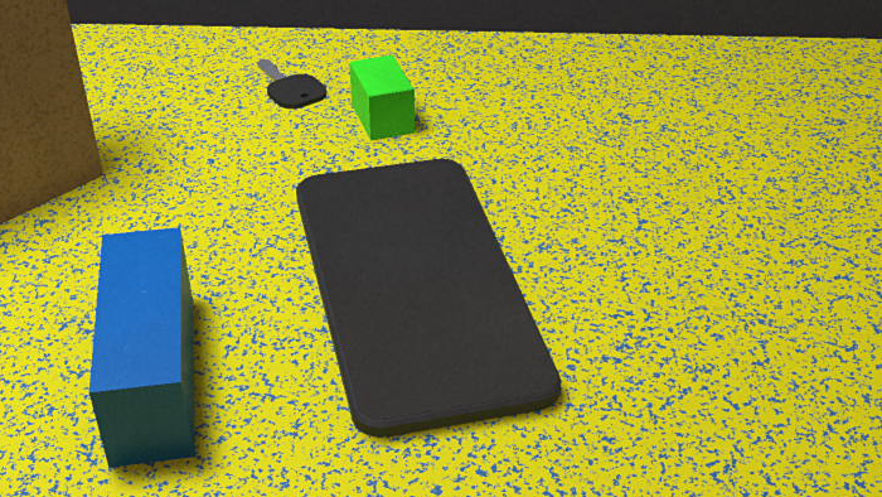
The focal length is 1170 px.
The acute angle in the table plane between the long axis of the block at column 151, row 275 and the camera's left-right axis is 80 deg.
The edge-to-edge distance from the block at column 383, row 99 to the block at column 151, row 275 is 13.5cm.
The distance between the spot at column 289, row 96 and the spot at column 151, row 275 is 19.0cm.
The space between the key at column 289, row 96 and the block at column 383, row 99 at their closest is 1.6cm.
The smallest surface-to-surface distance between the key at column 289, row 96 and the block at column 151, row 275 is 14.9cm.
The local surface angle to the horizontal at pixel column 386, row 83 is 0 deg.
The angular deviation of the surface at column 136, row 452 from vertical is 0 deg.
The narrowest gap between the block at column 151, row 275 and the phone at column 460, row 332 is 5.0cm.
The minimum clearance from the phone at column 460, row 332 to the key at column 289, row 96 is 7.0cm.
